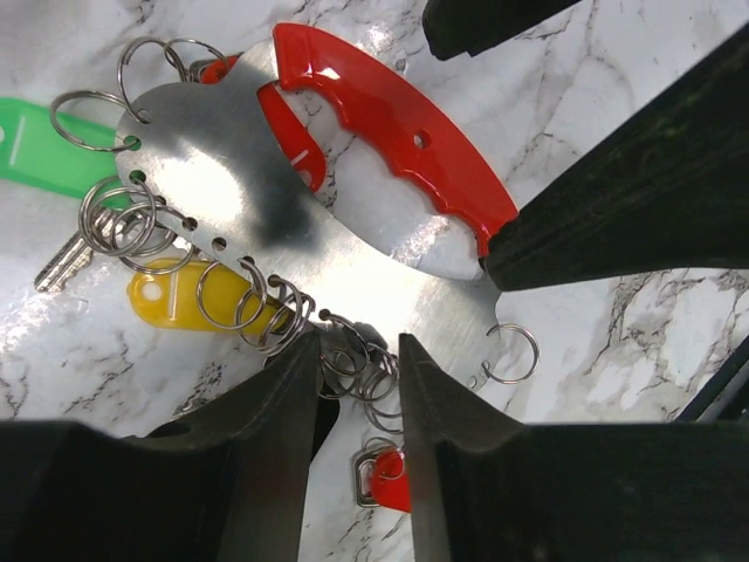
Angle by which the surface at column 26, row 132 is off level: 8°
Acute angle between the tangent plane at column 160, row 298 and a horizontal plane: 11°
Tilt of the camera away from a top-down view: 20°
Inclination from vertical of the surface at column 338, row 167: 90°
